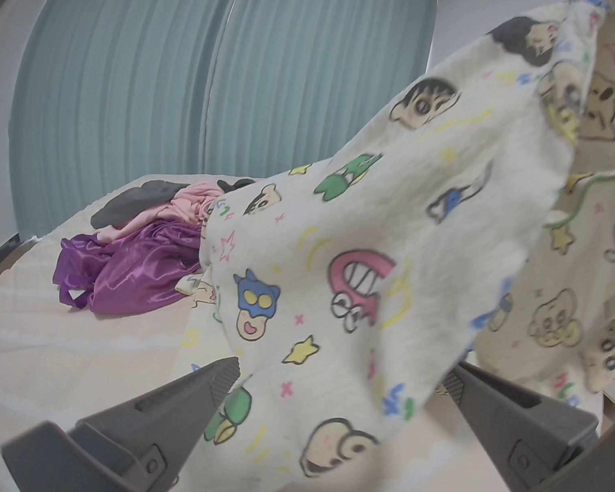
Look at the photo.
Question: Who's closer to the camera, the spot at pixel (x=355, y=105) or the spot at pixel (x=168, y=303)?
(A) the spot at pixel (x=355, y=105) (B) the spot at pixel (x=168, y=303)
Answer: (B) the spot at pixel (x=168, y=303)

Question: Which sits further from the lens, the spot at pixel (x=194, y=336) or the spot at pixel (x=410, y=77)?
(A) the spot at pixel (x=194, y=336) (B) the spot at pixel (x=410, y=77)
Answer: (B) the spot at pixel (x=410, y=77)

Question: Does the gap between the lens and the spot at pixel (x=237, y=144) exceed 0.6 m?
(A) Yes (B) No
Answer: (A) Yes

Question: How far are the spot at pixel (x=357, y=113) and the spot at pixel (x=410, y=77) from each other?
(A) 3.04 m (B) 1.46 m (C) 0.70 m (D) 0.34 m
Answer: (C) 0.70 m

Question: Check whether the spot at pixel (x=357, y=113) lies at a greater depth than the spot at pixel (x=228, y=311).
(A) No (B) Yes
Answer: (B) Yes

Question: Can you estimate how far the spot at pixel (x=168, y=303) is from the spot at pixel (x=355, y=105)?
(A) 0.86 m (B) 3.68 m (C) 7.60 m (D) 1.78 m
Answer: (D) 1.78 m

